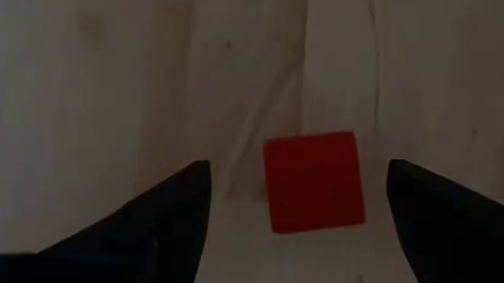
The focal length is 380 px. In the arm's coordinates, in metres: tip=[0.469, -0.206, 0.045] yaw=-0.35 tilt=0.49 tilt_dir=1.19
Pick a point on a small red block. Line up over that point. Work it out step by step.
Small red block: at (314, 181)
Where the gripper would land: (301, 179)
Error right in the picture ≈ 0.004 m
Error up in the picture ≈ -0.001 m
Picture right, in the arm's axes = (cos(yaw), sin(yaw)) = (cos(-0.35), sin(-0.35)) = (0.939, -0.343)
Picture up, in the arm's axes = (-sin(yaw), cos(yaw)) = (0.343, 0.939)
Move = error right · picture right + error up · picture up = 0.004 · (0.939, -0.343) + (-0.001) · (0.343, 0.939) = (0.003, -0.002) m
Goal = tip + move = (0.469, -0.206) + (0.003, -0.002) = (0.472, -0.208) m
Distance to move = √(0.003² + (-0.002)²) = 0.004 m
Lined up already (within 0.02 m)? 0.004 < 0.02, so yes
